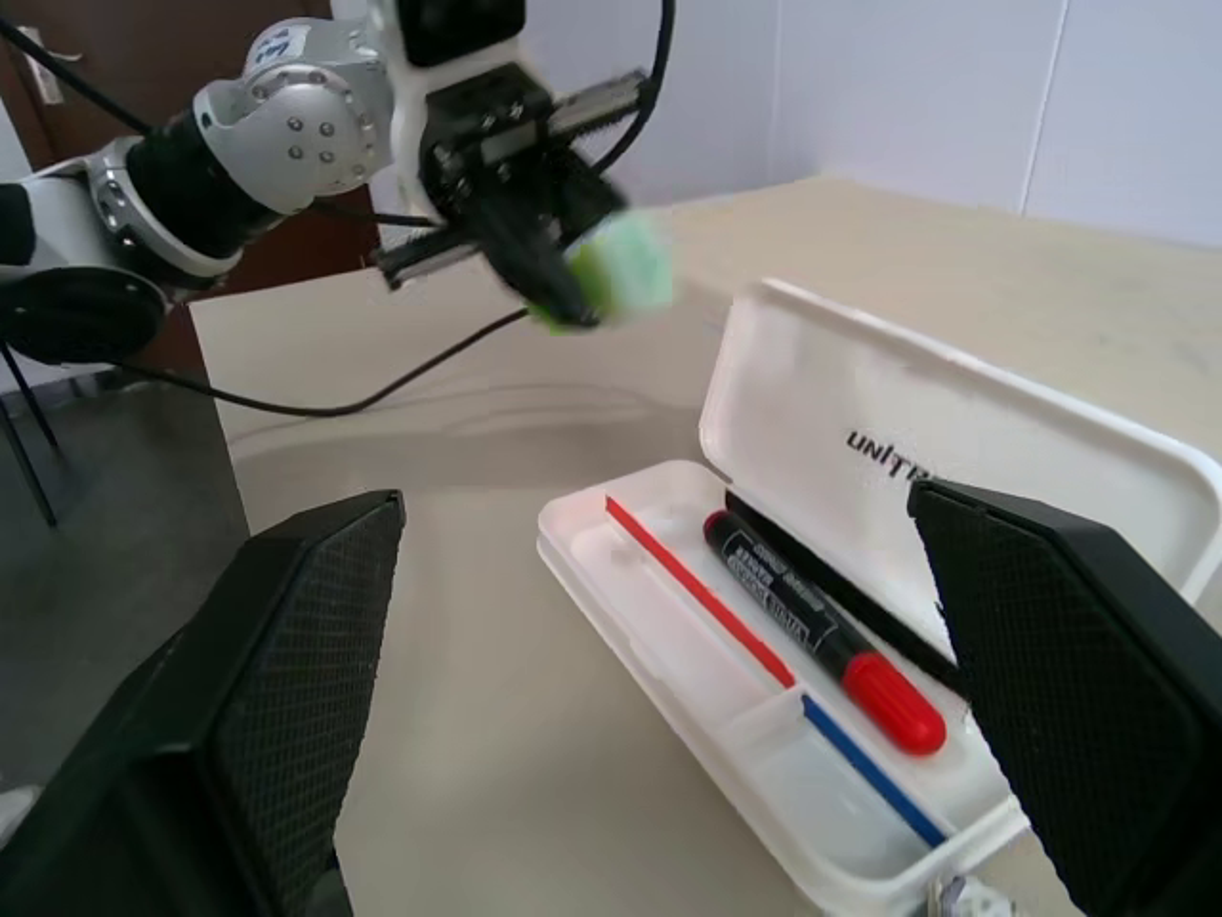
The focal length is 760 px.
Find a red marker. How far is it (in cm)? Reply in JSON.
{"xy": [867, 677], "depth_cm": 23.3}
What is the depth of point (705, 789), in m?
0.221
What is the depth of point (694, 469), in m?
0.337
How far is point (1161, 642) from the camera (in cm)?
6.1
